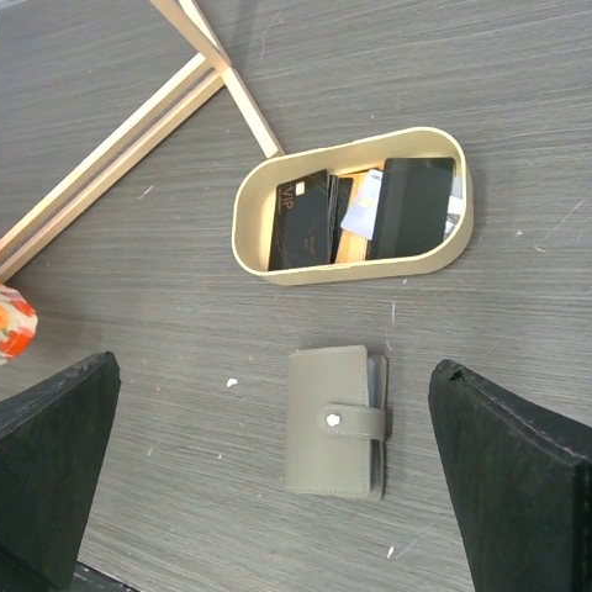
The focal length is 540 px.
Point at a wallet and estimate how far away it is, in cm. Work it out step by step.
Pixel: (337, 376)
Opposite edges: (333, 495), (339, 348)
Size in the image = √((339 − 333)² + (495 − 348)²) = 147 px
True size ≈ 10.2 cm
Distance = focal length × true size / size in the image = 540 × 10.2 / 147 = 37.5 cm
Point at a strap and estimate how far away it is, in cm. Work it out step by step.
Pixel: (344, 419)
Opposite edges: (318, 417), (383, 425)
Size in the image = √((383 − 318)² + (425 − 417)²) = 65 px
True size ≈ 4.6 cm
Distance = focal length × true size / size in the image = 540 × 4.6 / 65 = 38.2 cm
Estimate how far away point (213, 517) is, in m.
0.440
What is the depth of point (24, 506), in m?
0.096
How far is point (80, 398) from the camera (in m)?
0.124
